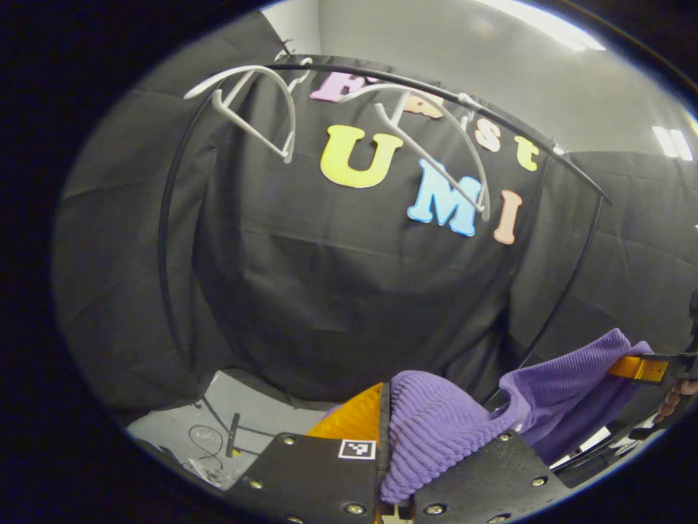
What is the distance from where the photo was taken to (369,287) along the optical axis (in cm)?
93.5

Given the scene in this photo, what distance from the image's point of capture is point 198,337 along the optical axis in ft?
3.358

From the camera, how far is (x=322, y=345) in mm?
1008

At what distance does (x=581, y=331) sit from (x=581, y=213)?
65.3 cm

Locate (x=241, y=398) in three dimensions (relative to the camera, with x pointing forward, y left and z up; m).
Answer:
(1.037, 0.676, -0.880)

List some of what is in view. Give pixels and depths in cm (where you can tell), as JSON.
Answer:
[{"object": "bare hangers", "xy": [252, 108]}, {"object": "purple garment", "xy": [434, 429], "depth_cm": 7.5}]

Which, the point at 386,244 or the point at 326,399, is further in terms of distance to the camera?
the point at 326,399

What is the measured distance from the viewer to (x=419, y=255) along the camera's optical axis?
36.10 inches

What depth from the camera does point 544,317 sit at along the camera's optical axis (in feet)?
2.532

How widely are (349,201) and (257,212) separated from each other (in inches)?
15.01

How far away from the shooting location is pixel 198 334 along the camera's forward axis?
40.33 inches

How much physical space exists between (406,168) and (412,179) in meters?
0.061

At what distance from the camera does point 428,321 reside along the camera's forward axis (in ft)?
3.213

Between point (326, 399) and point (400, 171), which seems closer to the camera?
point (400, 171)

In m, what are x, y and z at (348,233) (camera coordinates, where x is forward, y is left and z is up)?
(0.903, 0.003, 0.127)

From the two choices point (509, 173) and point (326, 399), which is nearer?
point (509, 173)

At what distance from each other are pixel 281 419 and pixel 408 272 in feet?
3.764

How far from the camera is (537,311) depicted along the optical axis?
0.814 meters
